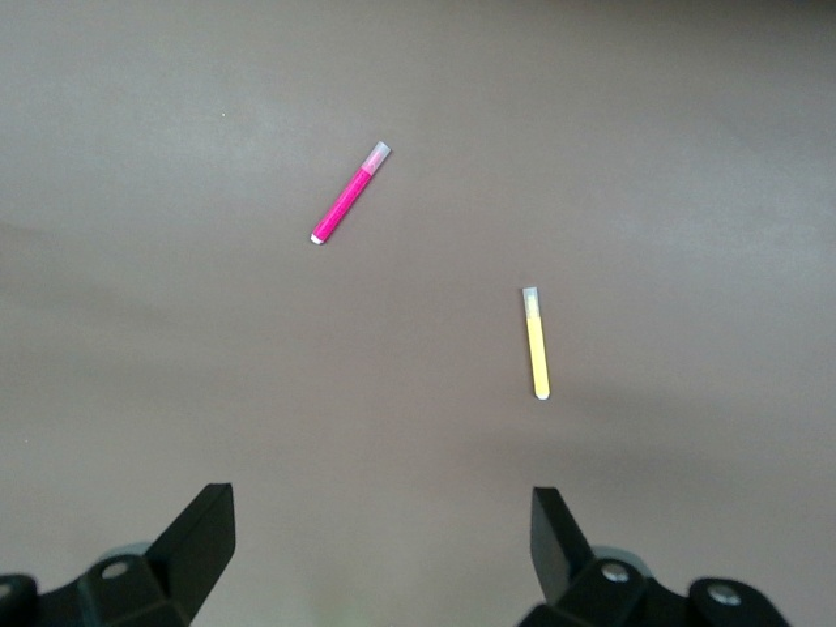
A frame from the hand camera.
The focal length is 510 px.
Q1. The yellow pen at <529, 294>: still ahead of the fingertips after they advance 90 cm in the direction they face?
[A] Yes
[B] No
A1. B

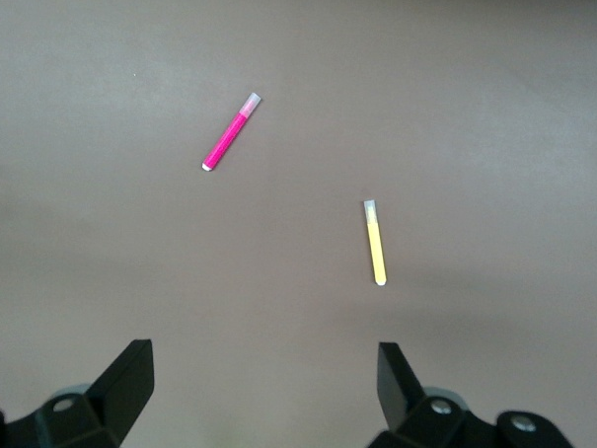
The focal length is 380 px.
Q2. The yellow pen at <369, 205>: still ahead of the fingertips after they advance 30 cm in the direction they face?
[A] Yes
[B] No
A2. A

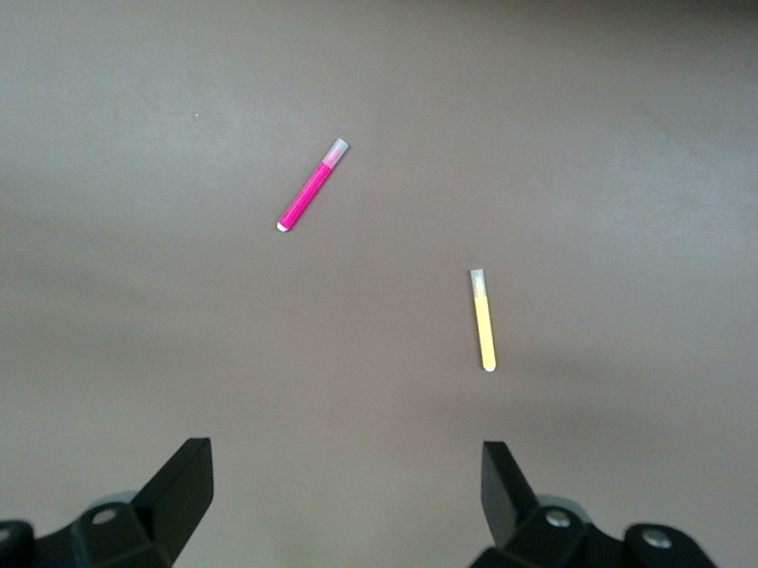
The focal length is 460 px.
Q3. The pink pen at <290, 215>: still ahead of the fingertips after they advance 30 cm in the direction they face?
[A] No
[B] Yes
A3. B

